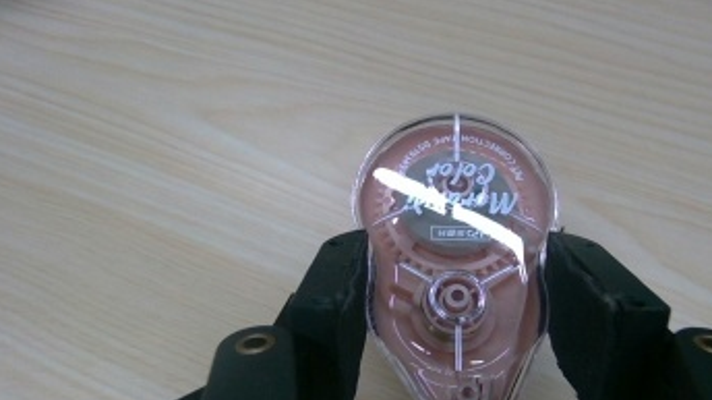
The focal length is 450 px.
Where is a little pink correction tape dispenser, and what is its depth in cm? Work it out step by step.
Pixel: (452, 187)
Edge pixels: (369, 311), (543, 289)
Size in the image = √((543 - 369)² + (311 - 289)²) = 175 px
True size ≈ 3.5 cm
Distance from the camera = focal length × true size / size in the image = 450 × 3.5 / 175 = 9.0 cm
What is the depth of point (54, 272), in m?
0.148
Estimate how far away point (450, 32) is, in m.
0.218
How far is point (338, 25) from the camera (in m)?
0.217
